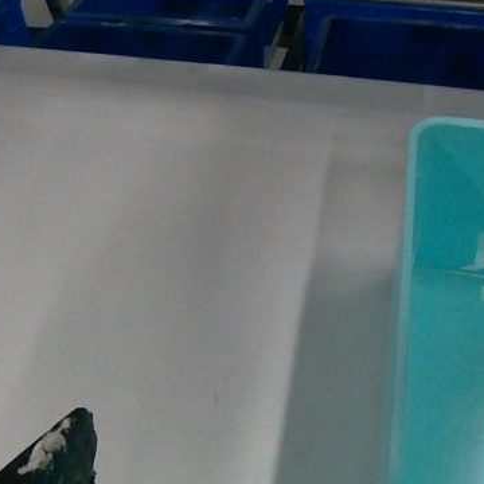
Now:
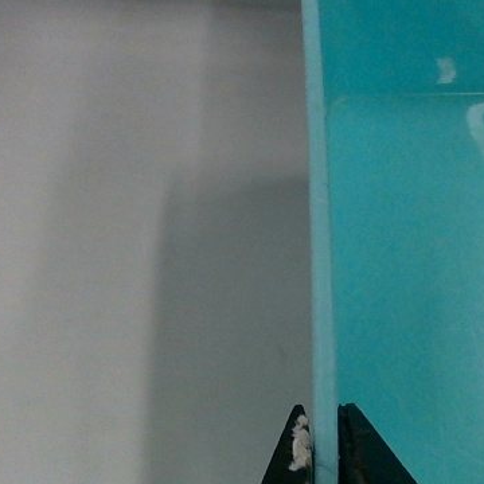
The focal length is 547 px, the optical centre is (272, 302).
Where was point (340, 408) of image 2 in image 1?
on the gripper
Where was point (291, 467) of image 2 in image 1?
on the gripper
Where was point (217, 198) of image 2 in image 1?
[345, 275]
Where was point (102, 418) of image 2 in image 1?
[241, 474]
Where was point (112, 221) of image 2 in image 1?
[250, 290]
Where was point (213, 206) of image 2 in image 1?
[342, 283]
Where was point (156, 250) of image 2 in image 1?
[290, 320]
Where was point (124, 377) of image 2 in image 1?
[260, 436]
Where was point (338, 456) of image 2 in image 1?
on the gripper
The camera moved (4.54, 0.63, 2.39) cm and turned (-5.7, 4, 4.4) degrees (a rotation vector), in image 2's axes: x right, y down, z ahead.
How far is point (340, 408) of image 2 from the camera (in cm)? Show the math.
In image 1: it moves with the camera, so can't triangulate
Depth by eye ≈ 9.4 cm
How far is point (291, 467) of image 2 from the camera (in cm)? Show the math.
In image 1: it moves with the camera, so can't triangulate
Depth by eye ≈ 7.9 cm
